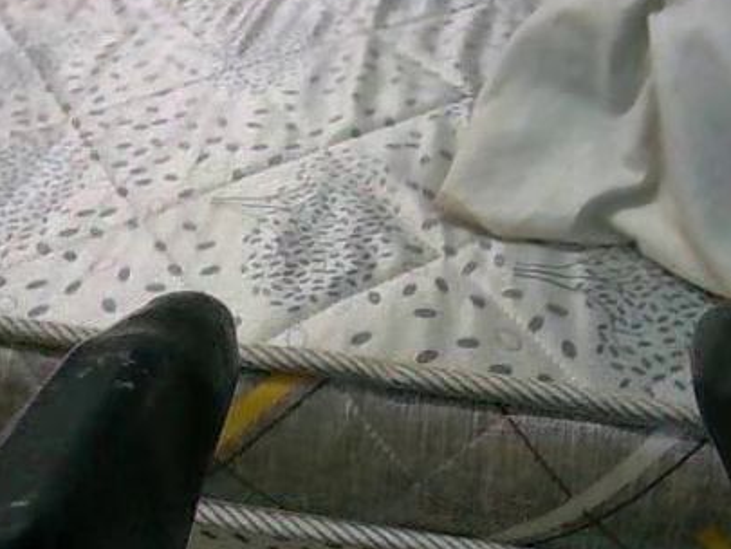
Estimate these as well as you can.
Checking the mattress piping @ (378,367) against the spot at pixel (488,87), the farther from the camera turns out to be the spot at pixel (488,87).
The real-world distance between the spot at pixel (311,334) and the mattress piping @ (378,367) is approximately 3.2cm.
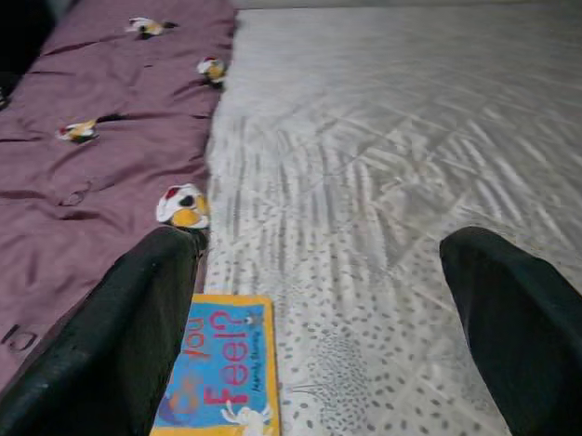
Checking the spot at pixel (204,218) against the book @ (219,382), the farther from the camera turns out to be the spot at pixel (204,218).
The real-world distance between the spot at pixel (204,218) and the book @ (219,382) is approximately 23.9cm.
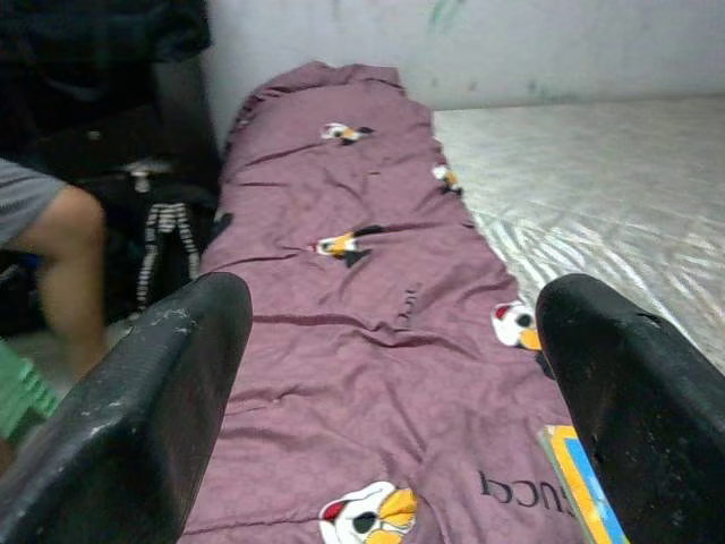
Checking the spot at pixel (658,367) against the quilt @ (363,295), the farther from the camera turns out to be the quilt @ (363,295).
The real-world distance between the quilt @ (363,295) and the spot at pixel (127,303) is approximately 73.1cm.
